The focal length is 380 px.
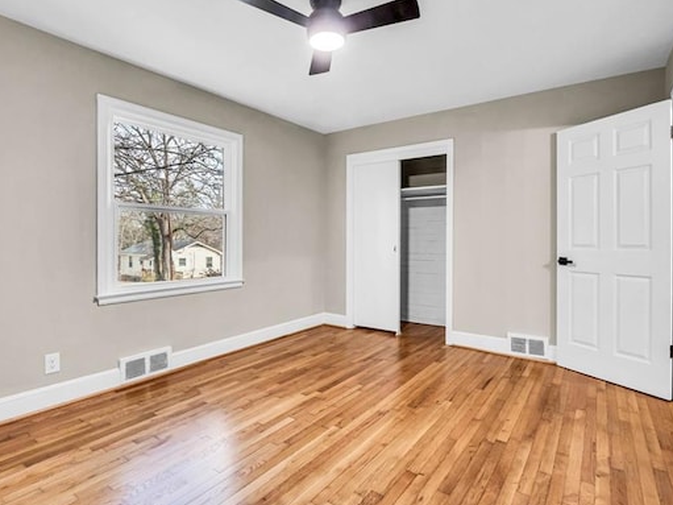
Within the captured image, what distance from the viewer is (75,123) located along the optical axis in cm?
274

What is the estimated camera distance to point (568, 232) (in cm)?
317

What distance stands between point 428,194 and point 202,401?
3.57 m

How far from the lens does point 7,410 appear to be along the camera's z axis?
8.01 feet

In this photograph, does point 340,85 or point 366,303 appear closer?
point 340,85

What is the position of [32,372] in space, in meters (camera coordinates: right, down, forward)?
(-1.97, 0.78, 2.56)

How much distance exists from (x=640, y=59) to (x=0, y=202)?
4.60 metres

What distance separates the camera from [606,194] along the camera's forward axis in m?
2.89

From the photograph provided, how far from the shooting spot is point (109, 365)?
293cm

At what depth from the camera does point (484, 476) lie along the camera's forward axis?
1.78m

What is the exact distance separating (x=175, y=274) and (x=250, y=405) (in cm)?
146

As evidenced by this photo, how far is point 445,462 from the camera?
1.90 metres

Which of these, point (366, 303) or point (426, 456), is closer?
point (426, 456)

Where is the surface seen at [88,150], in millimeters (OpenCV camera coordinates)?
(-1784, -737, 2806)

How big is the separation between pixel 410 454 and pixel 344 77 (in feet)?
9.42

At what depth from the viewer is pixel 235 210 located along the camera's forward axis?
385 centimetres

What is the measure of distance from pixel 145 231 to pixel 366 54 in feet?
7.46

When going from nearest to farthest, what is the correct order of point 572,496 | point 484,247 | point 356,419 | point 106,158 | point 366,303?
1. point 572,496
2. point 356,419
3. point 106,158
4. point 484,247
5. point 366,303

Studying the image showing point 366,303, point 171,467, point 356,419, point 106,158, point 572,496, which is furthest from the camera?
point 366,303

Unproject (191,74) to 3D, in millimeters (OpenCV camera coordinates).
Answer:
(-1208, -1495, 3203)

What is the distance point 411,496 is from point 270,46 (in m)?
2.88

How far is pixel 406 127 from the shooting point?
4.29 m

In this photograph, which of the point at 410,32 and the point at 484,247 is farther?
the point at 484,247
